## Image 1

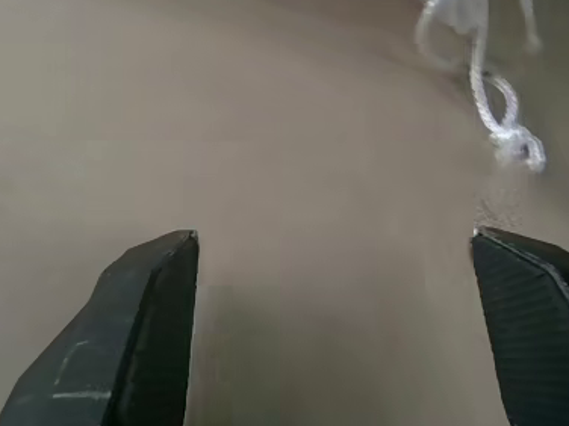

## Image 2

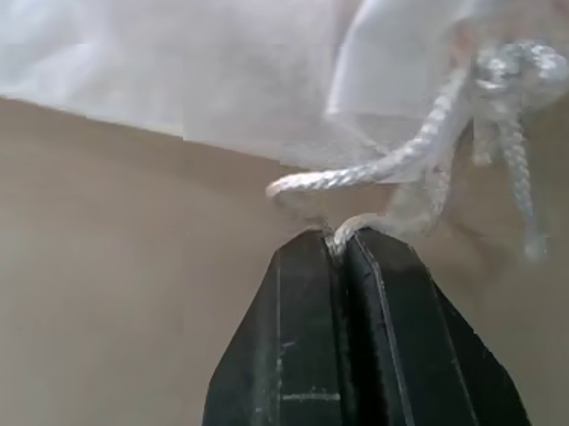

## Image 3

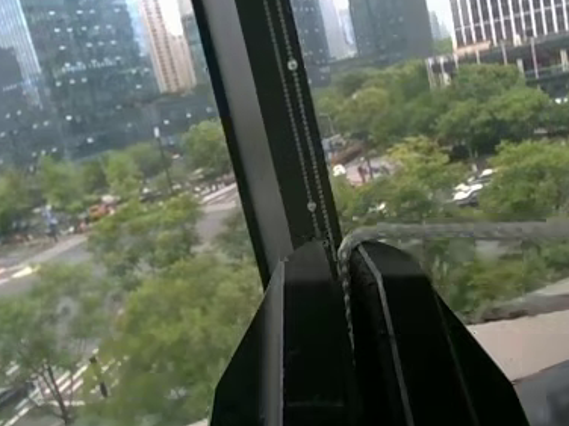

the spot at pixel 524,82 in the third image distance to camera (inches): 38.2
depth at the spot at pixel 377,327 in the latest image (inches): 2.9
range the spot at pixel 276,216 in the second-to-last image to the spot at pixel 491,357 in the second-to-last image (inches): 1.9
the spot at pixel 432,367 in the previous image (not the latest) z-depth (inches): 2.5
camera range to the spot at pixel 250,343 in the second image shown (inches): 2.7
